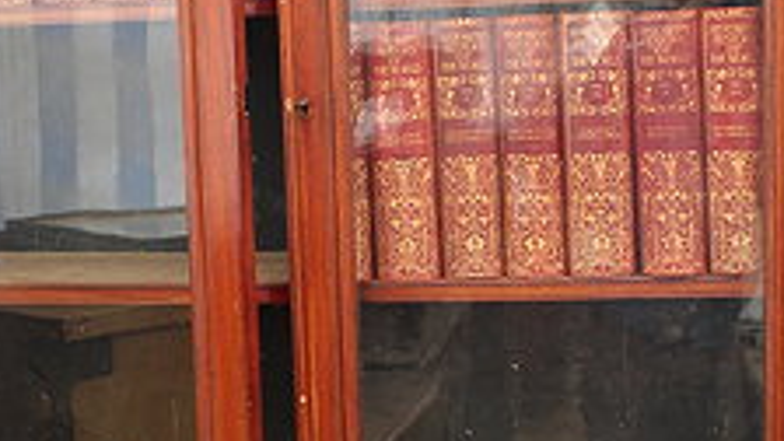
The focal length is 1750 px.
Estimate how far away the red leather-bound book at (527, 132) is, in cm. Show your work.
Edge pixels: (527, 16), (535, 281)
Physical span ≈ 28.8 cm
Apparent span = √((535 − 527)² + (281 − 16)²) = 265 px
Distance from the camera = focal length × physical span ÷ apparent span = 1750 × 28.8 ÷ 265 = 190.2 cm
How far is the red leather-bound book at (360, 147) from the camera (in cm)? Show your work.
Edge pixels: (356, 40), (365, 283)
Physical span ≈ 26.3 cm
Apparent span = √((365 − 356)² + (283 − 40)²) = 243 px
Distance from the camera = focal length × physical span ÷ apparent span = 1750 × 26.3 ÷ 243 = 189.4 cm
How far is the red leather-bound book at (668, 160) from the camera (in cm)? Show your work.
Edge pixels: (666, 11), (675, 277)
Physical span ≈ 28.3 cm
Apparent span = √((675 − 666)² + (277 − 11)²) = 266 px
Distance from the camera = focal length × physical span ÷ apparent span = 1750 × 28.3 ÷ 266 = 186.2 cm
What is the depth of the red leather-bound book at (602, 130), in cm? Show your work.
Edge pixels: (593, 11), (602, 279)
Physical span ≈ 28.9 cm
Apparent span = √((602 − 593)² + (279 − 11)²) = 268 px
Distance from the camera = focal length × physical span ÷ apparent span = 1750 × 28.9 ÷ 268 = 188.7 cm
